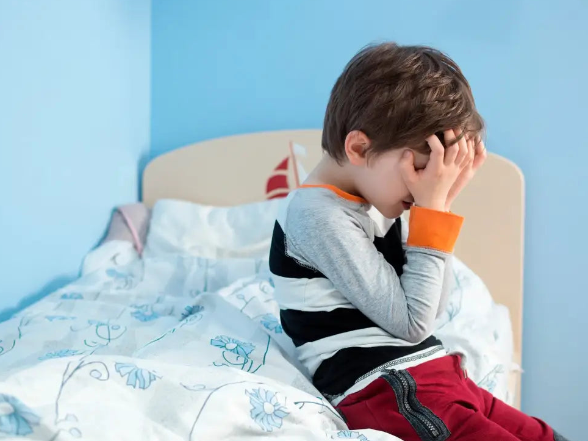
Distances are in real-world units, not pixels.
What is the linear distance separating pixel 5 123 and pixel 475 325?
1009mm

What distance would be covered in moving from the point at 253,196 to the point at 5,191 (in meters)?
0.76

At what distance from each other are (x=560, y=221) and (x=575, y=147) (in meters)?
0.20

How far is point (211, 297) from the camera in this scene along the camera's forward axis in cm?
126

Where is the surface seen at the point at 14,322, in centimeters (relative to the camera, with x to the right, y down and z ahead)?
(-51, 19, 127)

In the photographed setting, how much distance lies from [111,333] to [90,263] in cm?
56

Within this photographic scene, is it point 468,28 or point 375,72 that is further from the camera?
point 468,28

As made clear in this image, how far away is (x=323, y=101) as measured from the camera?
202cm

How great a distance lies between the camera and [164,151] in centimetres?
214

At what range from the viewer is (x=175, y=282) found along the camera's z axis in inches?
63.8

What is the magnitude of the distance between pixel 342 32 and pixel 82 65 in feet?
2.46

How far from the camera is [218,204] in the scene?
1.99m

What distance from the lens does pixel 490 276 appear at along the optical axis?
1.84 m

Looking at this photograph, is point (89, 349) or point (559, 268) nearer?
point (89, 349)

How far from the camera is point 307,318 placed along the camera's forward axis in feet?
3.26

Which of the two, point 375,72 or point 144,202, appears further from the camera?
point 144,202

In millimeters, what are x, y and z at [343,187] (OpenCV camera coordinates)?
(73, -49, 1021)

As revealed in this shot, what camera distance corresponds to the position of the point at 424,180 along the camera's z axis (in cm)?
96

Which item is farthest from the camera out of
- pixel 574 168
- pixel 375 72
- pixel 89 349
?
pixel 574 168

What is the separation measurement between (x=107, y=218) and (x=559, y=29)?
1.33m

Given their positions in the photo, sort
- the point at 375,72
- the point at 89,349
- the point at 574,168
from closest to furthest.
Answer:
the point at 375,72
the point at 89,349
the point at 574,168

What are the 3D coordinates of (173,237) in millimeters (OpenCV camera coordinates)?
(-324, 46, 1856)

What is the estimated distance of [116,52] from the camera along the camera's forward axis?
73.5 inches
